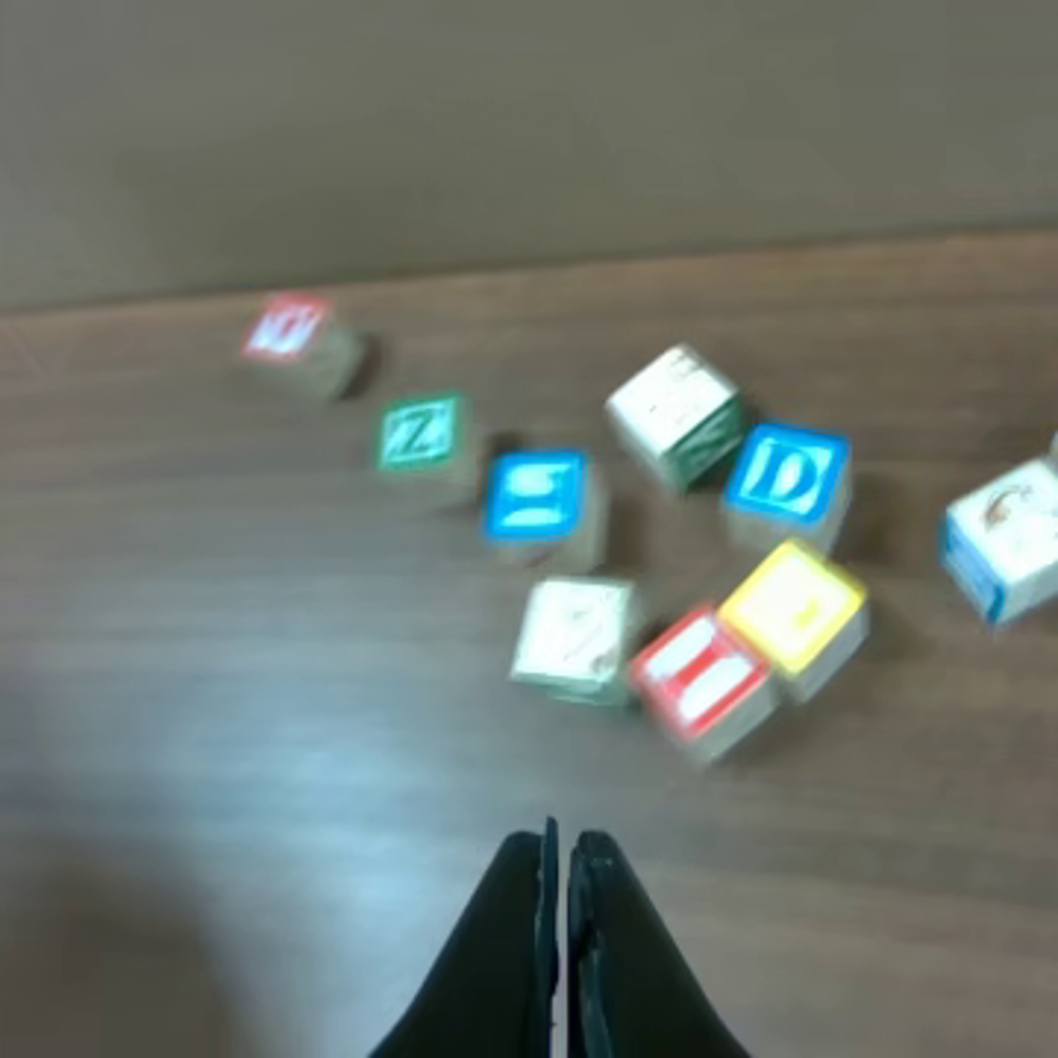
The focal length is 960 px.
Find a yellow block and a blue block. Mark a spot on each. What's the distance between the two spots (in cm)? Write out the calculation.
Yellow block: at (794, 601), depth ~ 26.9 cm
Blue block: at (533, 509), depth ~ 31.0 cm
Difference across the image ~ 8.0 cm
Depth difference = 31.0 - 26.9 = 4.1 cm
Straight-line distance = sqrt(difference across the image**2 + depth difference**2) = sqrt(8.0**2 + 4.1**2) = 9.0 cm
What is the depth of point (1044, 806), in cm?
25.6
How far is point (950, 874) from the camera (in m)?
0.26
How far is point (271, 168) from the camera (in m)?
0.39
